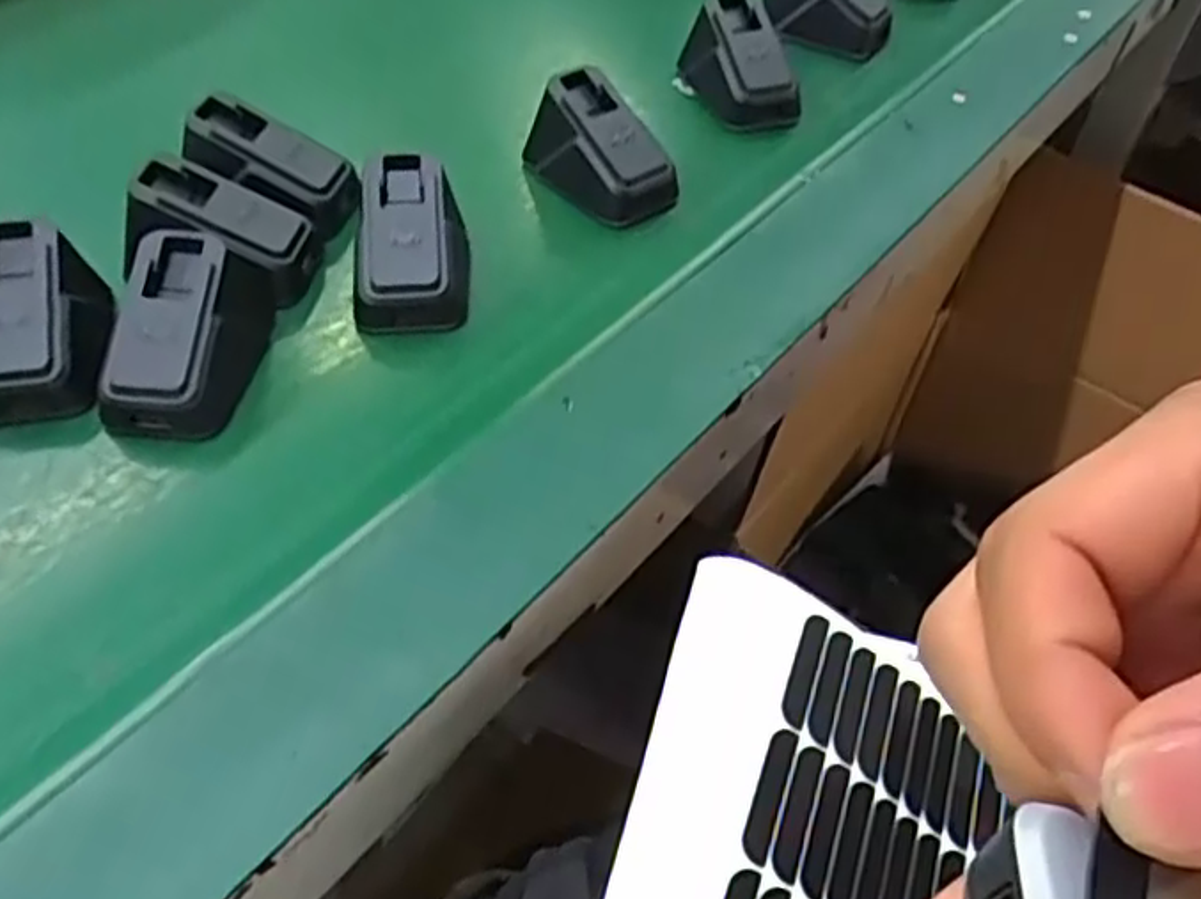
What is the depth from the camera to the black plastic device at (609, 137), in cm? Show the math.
Opposite edges: (553, 75), (666, 211)
Physical size across the line of sight ≈ 7.8 cm
Apparent size = sqrt((666 - 553)^2 + (211 - 75)^2) = 177 px
Focal length ≈ 1000 px
Depth = focal length * physical size / apparent size = 1000 * 7.8 / 177 = 44.1 cm
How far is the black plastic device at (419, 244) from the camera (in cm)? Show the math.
Opposite edges: (412, 153), (412, 333)
Physical size across the line of sight ≈ 7.0 cm
Apparent size = 333 - 153 = 180 px
Depth = focal length * physical size / apparent size = 1000 * 7.0 / 180 = 38.9 cm
